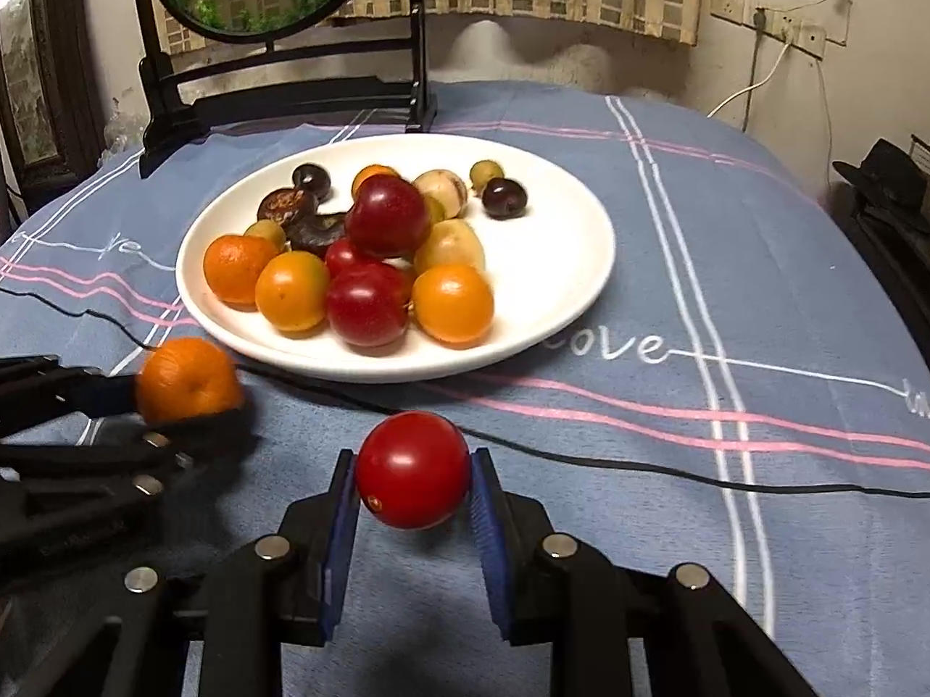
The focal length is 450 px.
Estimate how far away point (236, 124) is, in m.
0.51
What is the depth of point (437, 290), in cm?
19.1
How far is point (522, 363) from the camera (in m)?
0.20
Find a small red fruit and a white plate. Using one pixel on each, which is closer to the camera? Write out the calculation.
Small red fruit: pixel (412, 470), depth ≈ 10.9 cm
White plate: pixel (549, 257), depth ≈ 24.7 cm
Comparison: 10.9 < 24.7
Answer: small red fruit
